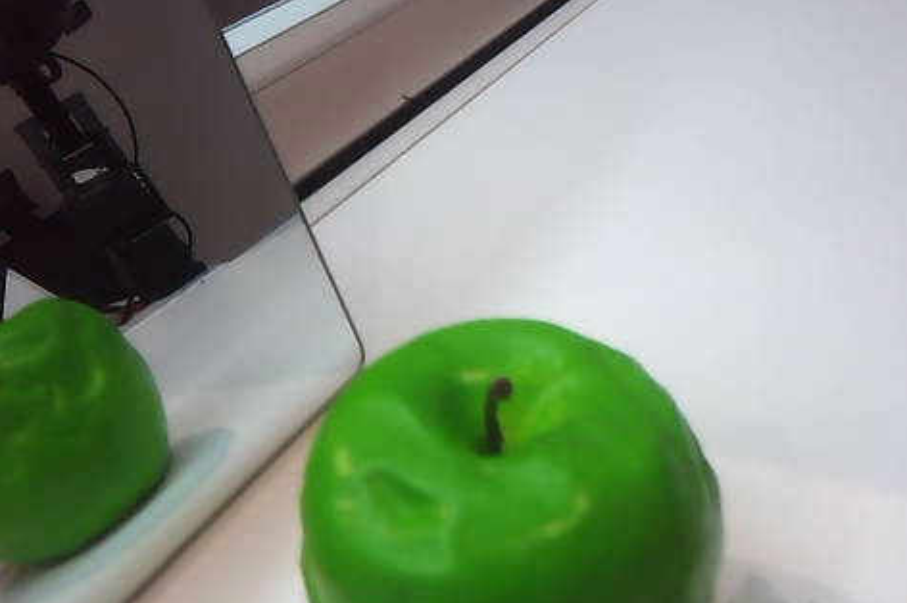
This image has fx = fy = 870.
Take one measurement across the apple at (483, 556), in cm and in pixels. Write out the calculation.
True size: about 7.5 cm
Opposite edges: (300, 556), (719, 556)
Size in the image = 719 - 300 = 419 px
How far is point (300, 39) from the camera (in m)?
0.509
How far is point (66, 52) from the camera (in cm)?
19.3
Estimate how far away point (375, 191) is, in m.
0.361
